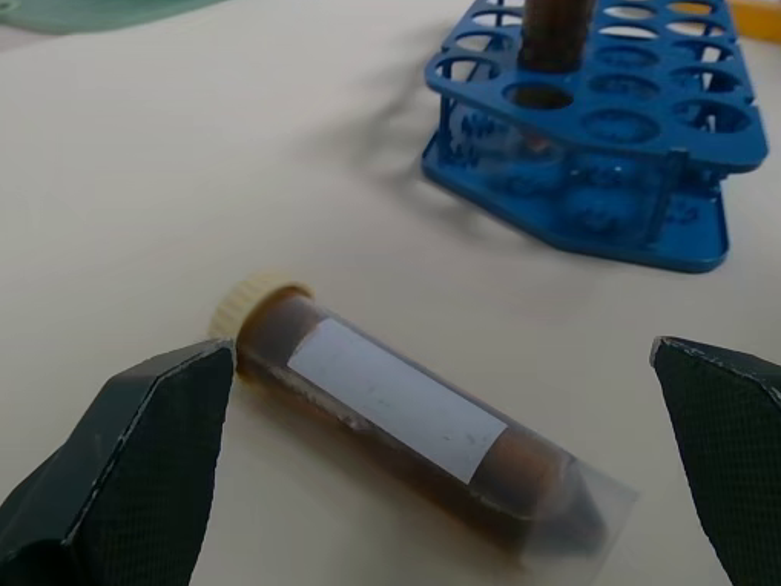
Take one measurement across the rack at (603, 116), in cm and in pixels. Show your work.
Actual size: about 12.5 cm
Endpoints: (441, 103), (765, 130)
Size in pixels = sqrt((765 - 441)^2 + (130 - 103)^2) = 325 px
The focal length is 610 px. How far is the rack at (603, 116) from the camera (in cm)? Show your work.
Distance from the camera = focal length * actual size / size in pixels = 610 * 12.5 / 325 = 23.5 cm
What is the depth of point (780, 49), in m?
0.410
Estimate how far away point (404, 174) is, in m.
0.290
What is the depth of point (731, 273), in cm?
23.0
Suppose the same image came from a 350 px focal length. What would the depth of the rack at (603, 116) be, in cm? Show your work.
Distance from the camera = focal length * actual size / size in pixels = 350 * 12.5 / 325 = 13.5 cm
